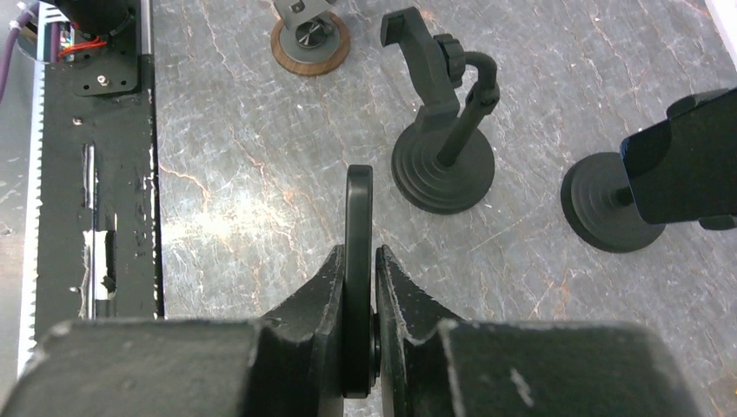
Is it more than 500 millimetres from the camera to the surface at column 409, row 228? -> No
Guess how far the surface at column 183, row 387 is from the lens. Measure in mm. -> 31 millimetres
Which is closer to where the photo was taken from, the surface at column 648, row 52 or the surface at column 282, row 202? -> The surface at column 282, row 202
